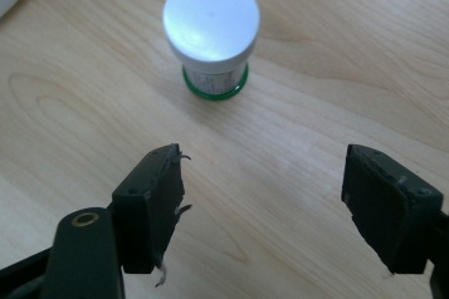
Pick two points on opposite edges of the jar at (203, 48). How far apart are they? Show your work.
Real size ≈ 3.4 cm
Edge pixels: (171, 48), (253, 48)
Apparent size = 253 − 171 = 82 px
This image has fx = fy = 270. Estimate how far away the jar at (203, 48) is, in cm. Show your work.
Depth = focal length × real size / apparent size = 270 × 3.4 / 82 = 11.2 cm
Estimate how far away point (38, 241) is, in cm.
14.6
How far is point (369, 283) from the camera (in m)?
0.152
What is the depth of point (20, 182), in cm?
15.0
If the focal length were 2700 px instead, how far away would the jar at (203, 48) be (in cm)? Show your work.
Depth = focal length × real size / apparent size = 2700 × 3.4 / 82 = 112.0 cm
